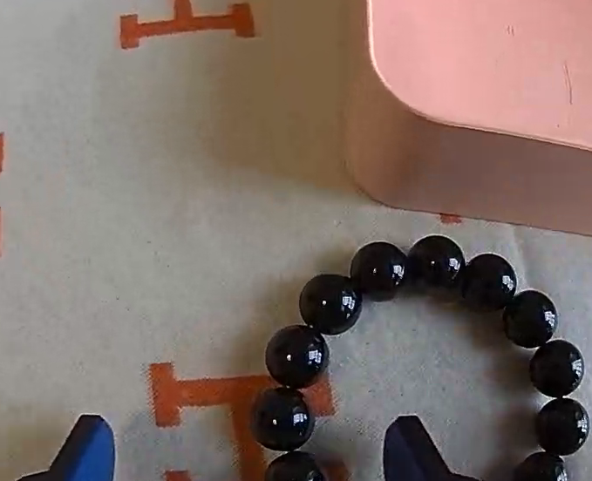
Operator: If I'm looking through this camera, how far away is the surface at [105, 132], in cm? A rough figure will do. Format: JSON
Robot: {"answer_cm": 15}
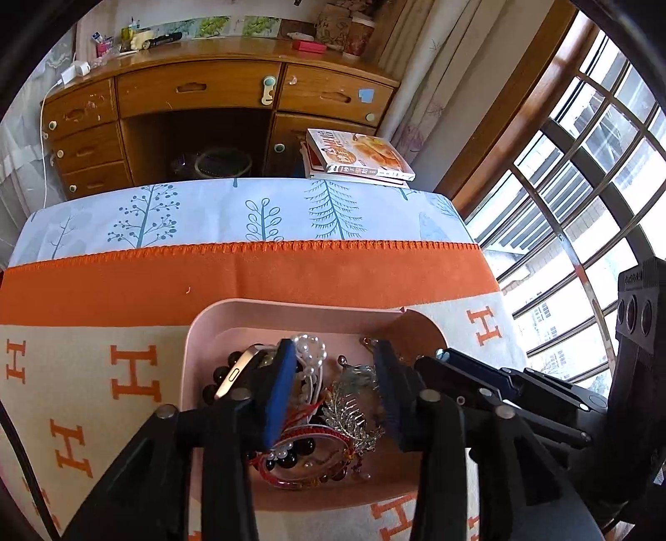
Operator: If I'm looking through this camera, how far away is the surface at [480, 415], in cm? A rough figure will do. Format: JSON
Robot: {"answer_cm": 7}
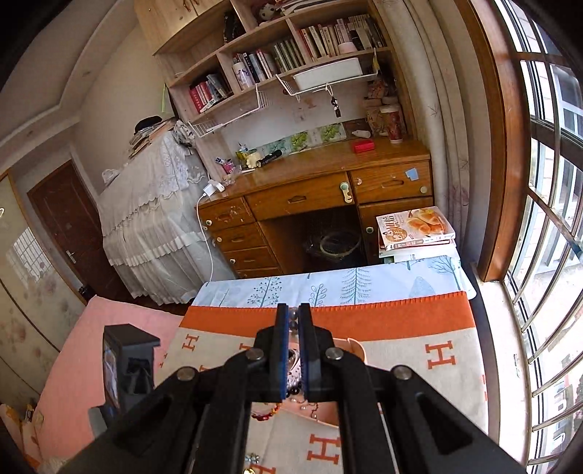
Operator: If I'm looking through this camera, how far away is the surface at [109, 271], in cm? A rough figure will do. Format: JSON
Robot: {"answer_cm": 242}
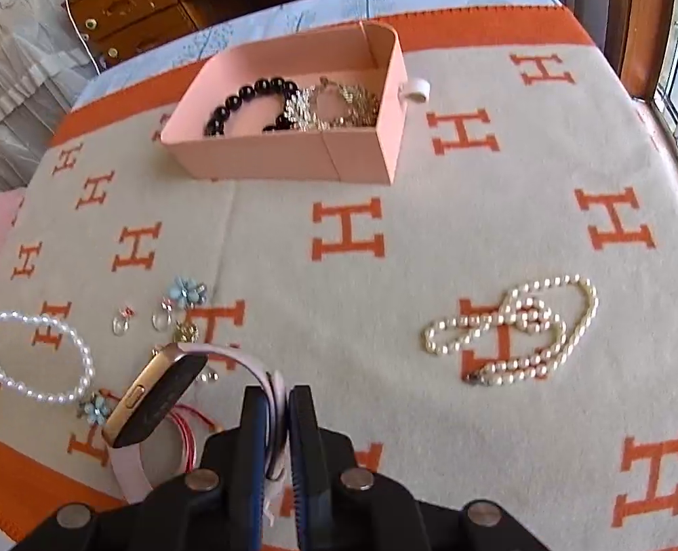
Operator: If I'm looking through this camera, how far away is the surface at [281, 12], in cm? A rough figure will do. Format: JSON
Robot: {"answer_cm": 44}
